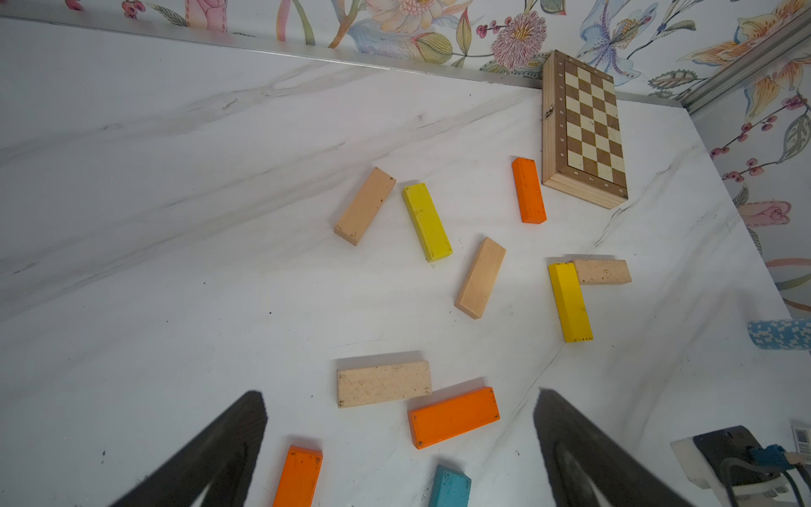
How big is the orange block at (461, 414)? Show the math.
Physical span: about 8.9 cm
Edge pixels: (411, 431), (496, 403)
Span in pixels = sqrt((496 - 411)^2 + (431 - 403)^2) = 89 px
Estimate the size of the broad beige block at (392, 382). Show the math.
Physical span: about 8.7 cm
Edge pixels: (337, 389), (430, 378)
Span in pixels = sqrt((430 - 337)^2 + (389 - 378)^2) = 94 px
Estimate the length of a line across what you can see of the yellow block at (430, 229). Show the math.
Physical span: about 8.8 cm
Edge pixels: (413, 185), (441, 258)
Span in pixels = sqrt((441 - 413)^2 + (258 - 185)^2) = 78 px
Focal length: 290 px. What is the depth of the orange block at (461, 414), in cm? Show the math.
Distance = focal length * physical span / span in pixels = 290 * 8.9 / 89 = 29.0 cm
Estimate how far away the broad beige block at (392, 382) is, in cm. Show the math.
Distance = focal length * physical span / span in pixels = 290 * 8.7 / 94 = 26.8 cm
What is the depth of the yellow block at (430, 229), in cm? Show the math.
Distance = focal length * physical span / span in pixels = 290 * 8.8 / 78 = 32.7 cm
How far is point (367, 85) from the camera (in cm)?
39.0
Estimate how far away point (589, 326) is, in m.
0.340
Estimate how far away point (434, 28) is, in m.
0.422
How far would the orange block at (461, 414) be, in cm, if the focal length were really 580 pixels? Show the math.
Distance = focal length * physical span / span in pixels = 580 * 8.9 / 89 = 58.0 cm
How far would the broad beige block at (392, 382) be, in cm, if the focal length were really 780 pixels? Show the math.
Distance = focal length * physical span / span in pixels = 780 * 8.7 / 94 = 72.2 cm
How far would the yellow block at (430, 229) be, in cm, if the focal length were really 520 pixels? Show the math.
Distance = focal length * physical span / span in pixels = 520 * 8.8 / 78 = 58.7 cm
